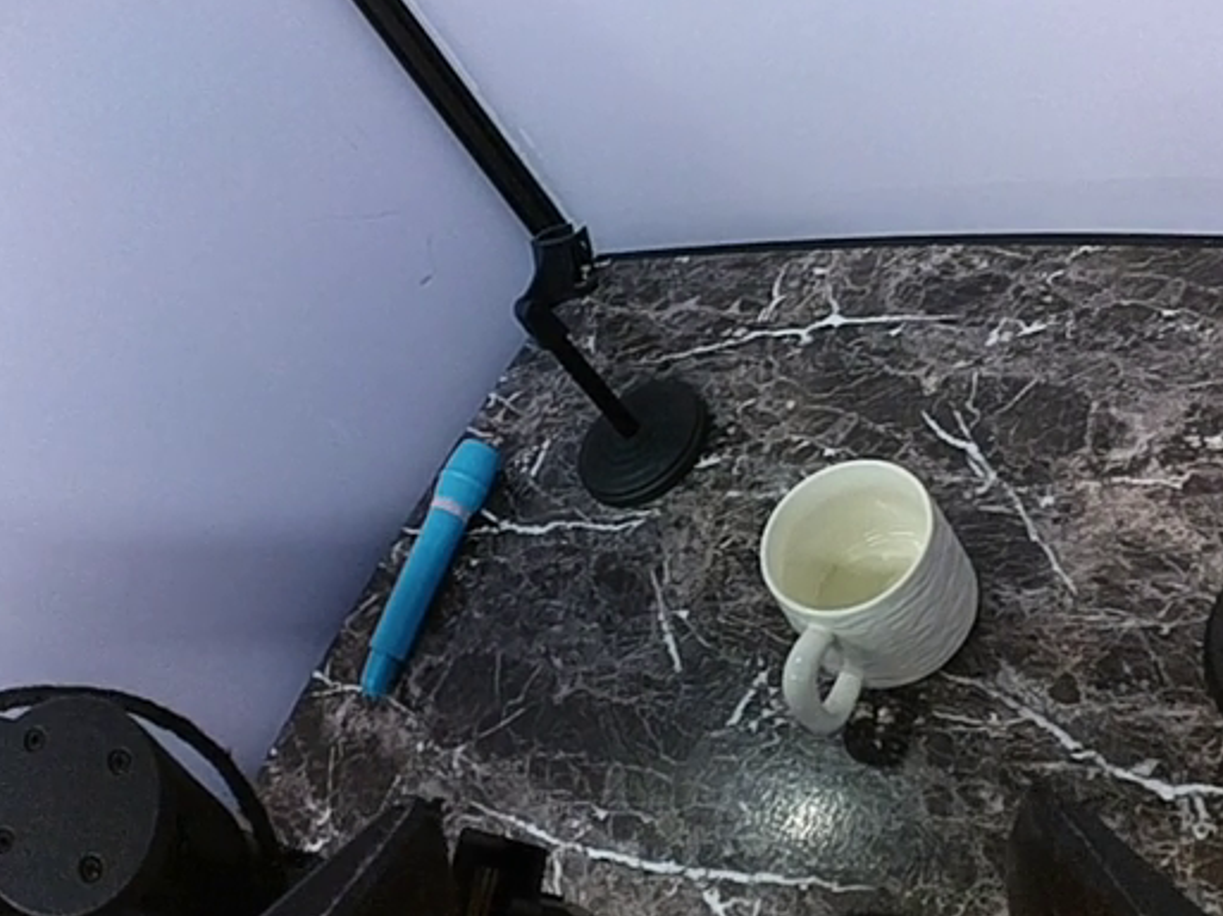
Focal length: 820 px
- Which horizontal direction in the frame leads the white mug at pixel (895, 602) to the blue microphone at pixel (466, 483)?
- left
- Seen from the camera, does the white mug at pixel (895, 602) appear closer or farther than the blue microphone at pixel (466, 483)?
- closer
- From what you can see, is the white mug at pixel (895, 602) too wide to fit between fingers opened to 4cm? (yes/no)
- yes
